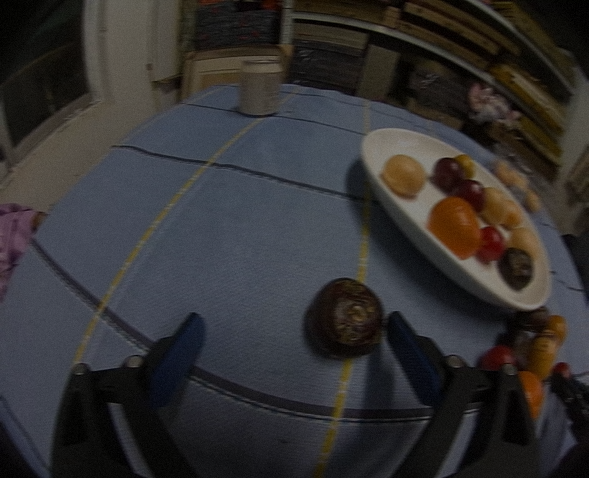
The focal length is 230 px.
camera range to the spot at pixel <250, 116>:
29.6 cm
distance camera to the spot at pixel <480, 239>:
12.3 cm
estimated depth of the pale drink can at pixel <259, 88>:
25.7 cm
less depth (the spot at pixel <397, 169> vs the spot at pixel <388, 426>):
The spot at pixel <388, 426>
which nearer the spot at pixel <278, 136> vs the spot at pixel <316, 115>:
The spot at pixel <278, 136>
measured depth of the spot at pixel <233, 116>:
28.8 cm
